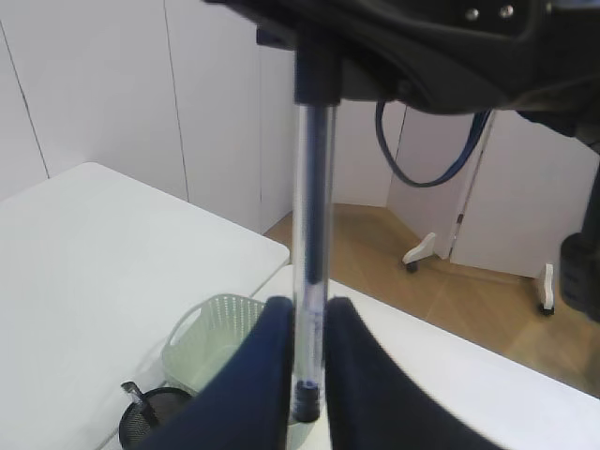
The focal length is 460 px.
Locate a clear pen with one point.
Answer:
(311,188)

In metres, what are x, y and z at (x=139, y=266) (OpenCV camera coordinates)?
(-0.293, 0.103, 0.838)

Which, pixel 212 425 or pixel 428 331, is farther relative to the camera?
pixel 428 331

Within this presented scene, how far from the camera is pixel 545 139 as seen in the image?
57.68 inches

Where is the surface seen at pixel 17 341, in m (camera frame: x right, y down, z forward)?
(-0.422, 0.196, 0.693)

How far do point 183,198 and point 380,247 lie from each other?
986 millimetres

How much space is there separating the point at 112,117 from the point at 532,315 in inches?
64.82

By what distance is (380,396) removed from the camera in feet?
0.24

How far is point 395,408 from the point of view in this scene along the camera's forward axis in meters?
0.07

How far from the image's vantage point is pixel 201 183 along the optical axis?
60.59 inches

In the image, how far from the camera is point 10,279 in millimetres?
795

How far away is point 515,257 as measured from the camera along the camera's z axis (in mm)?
1821

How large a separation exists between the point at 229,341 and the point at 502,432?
1.294ft

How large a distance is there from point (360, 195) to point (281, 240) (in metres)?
0.43

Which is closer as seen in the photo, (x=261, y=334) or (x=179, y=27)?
(x=261, y=334)

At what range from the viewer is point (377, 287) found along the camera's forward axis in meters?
1.89

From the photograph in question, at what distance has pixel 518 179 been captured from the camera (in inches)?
62.61

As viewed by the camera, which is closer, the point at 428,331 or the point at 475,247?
the point at 428,331
